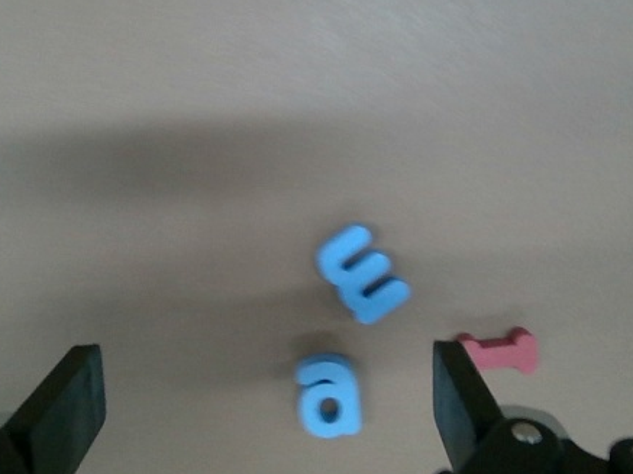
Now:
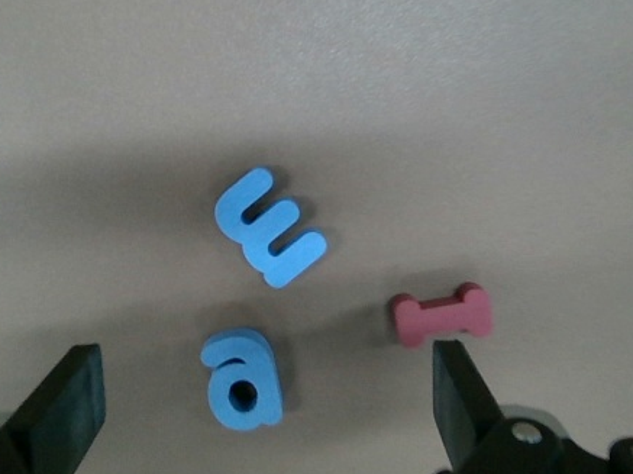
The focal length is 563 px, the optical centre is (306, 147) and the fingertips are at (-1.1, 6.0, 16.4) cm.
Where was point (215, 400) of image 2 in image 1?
[303, 411]
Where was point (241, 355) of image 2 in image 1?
[331, 377]
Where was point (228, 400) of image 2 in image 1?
[316, 412]
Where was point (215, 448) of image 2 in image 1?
[300, 450]
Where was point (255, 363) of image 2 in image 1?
[342, 384]
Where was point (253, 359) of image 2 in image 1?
[340, 381]
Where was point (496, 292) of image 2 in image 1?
[540, 335]
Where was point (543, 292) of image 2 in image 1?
[579, 338]
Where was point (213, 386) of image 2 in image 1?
[303, 400]
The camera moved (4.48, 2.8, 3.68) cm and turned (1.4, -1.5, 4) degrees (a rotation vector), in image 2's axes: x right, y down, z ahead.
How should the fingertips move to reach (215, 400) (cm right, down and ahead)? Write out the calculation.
In image 1: (303, 411)
Lens distortion: small
Corrected for the turn = (303, 411) rotated by (-1.4, 1.5, -4) degrees = (337, 427)
Disparity in x = 337 - 215 = 122 px
Pixels from centre = 337 - 306 = 31 px
Depth = (focal length * move right - pixels from centre * move ahead) / disparity = (563 * 4.48 - 31 * 3.68) / 122 = (2522.24 - 114.08) / 122 = 2408.16 / 122 = 19.7 cm
Right of the camera = (x - centre x) * depth / focal length = (215 - 306) * 19.7 / 563 = -3.2 cm
Down from the camera = (y - centre y) * depth / focal length = (400 - 147) * 19.7 / 563 = 8.9 cm
From the fingertips = (right, down, depth) - fingertips = (-3.2, 8.9, 19.7) - (-1.1, 6.0, 16.4) = (-2.1, 2.9, 3.3) cm
Between the fingers? no
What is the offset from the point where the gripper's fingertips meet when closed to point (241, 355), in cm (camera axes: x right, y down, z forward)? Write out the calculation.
In image 1: (331, 377)
Lens distortion: small
Corrected for the turn = (331, 377) rotated by (-1.4, 1.5, -4) degrees = (363, 391)
Disparity in x = 363 - 241 = 122 px
Pixels from centre = 363 - 306 = 57 px
Depth = (focal length * move right - pixels from centre * move ahead) / disparity = (563 * 4.48 - 57 * 3.68) / 122 = (2522.24 - 209.76) / 122 = 2312.48 / 122 = 19.0 cm
Right of the camera = (x - centre x) * depth / focal length = (241 - 306) * 19.0 / 563 = -2.2 cm
Down from the camera = (y - centre y) * depth / focal length = (355 - 147) * 19.0 / 563 = 7.0 cm
From the fingertips = (right, down, depth) - fingertips = (-2.2, 7.0, 19.0) - (-1.1, 6.0, 16.4) = (-1.1, 1.0, 2.6) cm
Between the fingers? no
